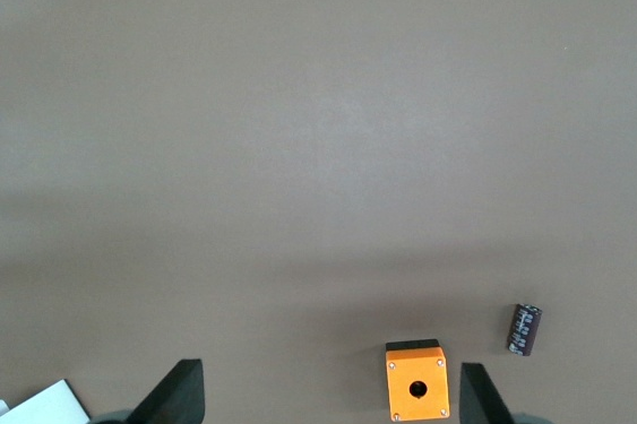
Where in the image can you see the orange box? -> 418,383
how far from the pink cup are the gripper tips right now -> Pink cup not visible.
